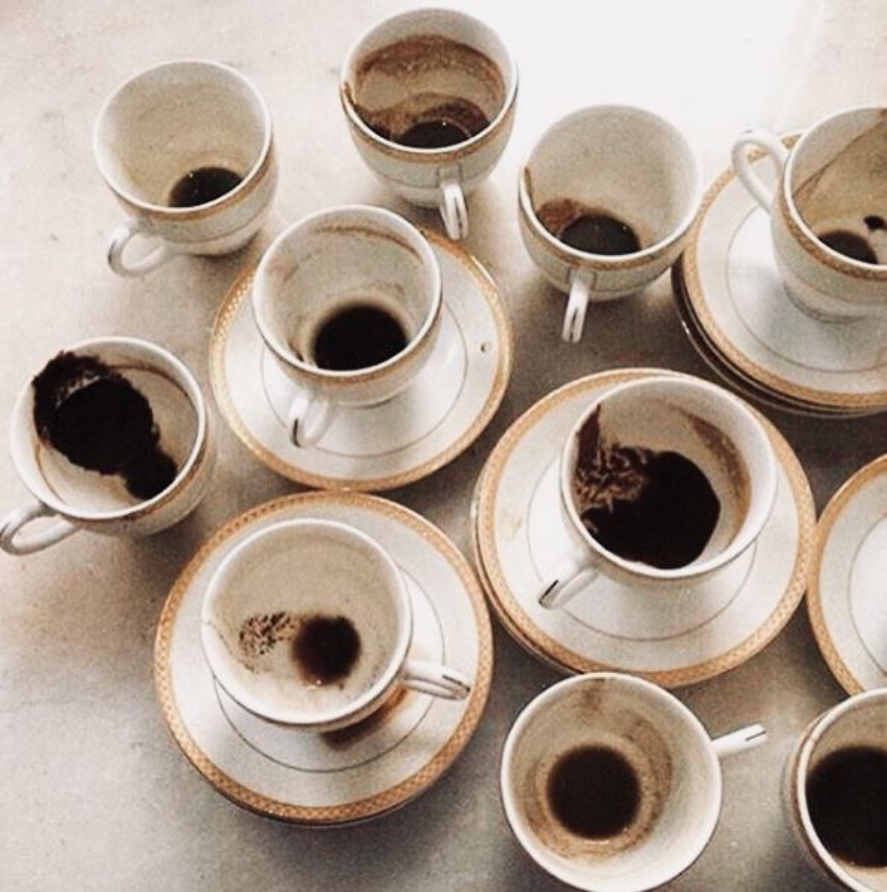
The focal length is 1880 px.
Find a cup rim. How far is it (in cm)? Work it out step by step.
Location: (734, 543)
Edge pixels: (559, 481), (775, 491)
Size in the image = √((775 − 559)² + (491 − 481)²) = 216 px
Actual size ≈ 7.0 cm
Distance = focal length × actual size / size in the image = 1880 × 7.0 / 216 = 60.9 cm
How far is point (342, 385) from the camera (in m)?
0.642
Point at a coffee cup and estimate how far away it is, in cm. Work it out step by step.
Location: (313, 627)
Edge pixels: (212, 579), (465, 695)
Size in the image = √((465 − 212)² + (695 − 579)²) = 278 px
Actual size ≈ 9.5 cm
Distance = focal length × actual size / size in the image = 1880 × 9.5 / 278 = 64.2 cm
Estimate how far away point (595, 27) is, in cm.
76.1
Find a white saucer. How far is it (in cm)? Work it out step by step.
Location: (610, 604)
Edge pixels: (473, 506), (783, 622)
Size in the image = √((783 − 473)² + (622 − 506)²) = 331 px
Actual size ≈ 11.3 cm
Distance = focal length × actual size / size in the image = 1880 × 11.3 / 331 = 64.2 cm
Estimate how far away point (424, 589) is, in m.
0.649
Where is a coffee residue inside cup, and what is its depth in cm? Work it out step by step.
Location: (643, 500)
Edge pixels: (577, 454), (705, 545)
Size in the image = √((705 − 577)² + (545 − 454)²) = 157 px
Actual size ≈ 5.5 cm
Distance = focal length × actual size / size in the image = 1880 × 5.5 / 157 = 65.9 cm
